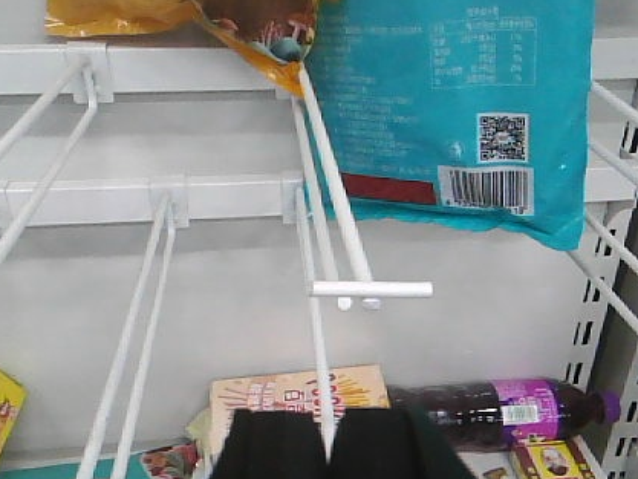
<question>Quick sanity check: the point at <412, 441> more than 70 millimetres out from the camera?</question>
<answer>Yep.</answer>
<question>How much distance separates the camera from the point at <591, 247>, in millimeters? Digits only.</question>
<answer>664</answer>
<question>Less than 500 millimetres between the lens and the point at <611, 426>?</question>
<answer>Nope.</answer>
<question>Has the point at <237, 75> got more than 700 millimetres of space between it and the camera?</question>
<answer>Nope.</answer>
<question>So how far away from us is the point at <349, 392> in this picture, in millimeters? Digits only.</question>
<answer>635</answer>
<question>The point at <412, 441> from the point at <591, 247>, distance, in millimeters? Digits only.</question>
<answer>606</answer>
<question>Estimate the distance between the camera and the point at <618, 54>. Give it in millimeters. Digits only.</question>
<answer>534</answer>
